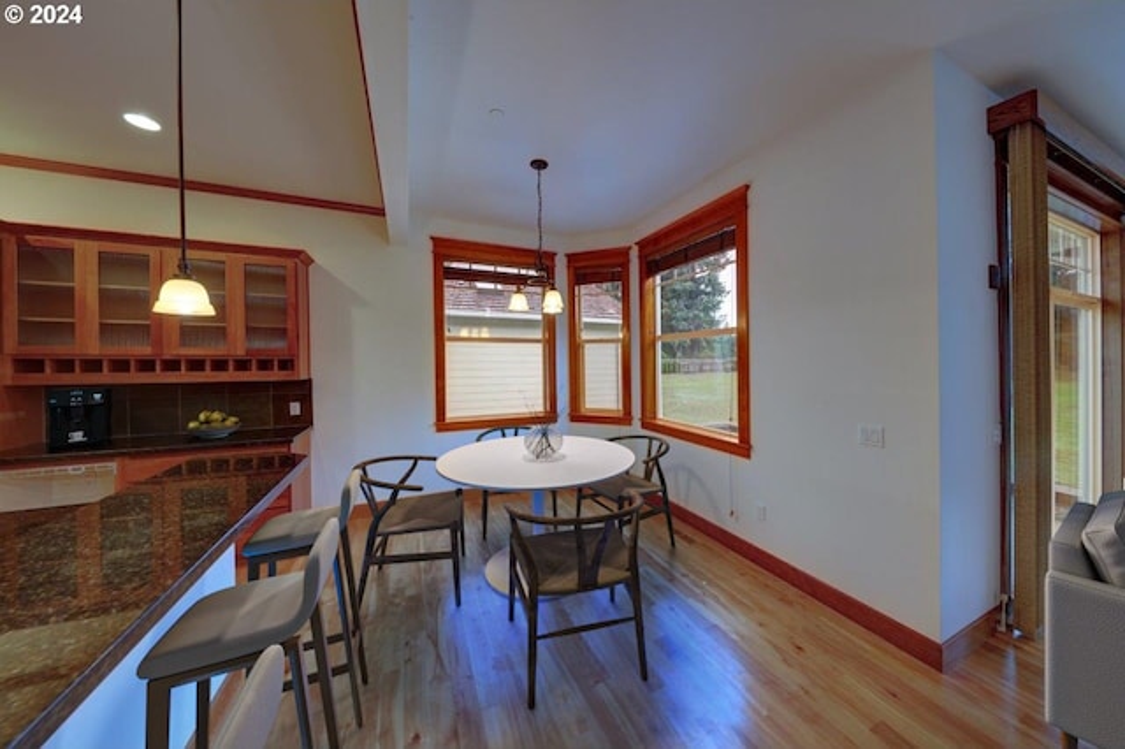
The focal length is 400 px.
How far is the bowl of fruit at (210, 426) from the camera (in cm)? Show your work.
Endpoints: (187, 425), (240, 425)
Real size: about 38.5 cm
Size in the image = 240 - 187 = 53 px
Distance = focal length * real size / size in the image = 400 * 38.5 / 53 = 290.6 cm
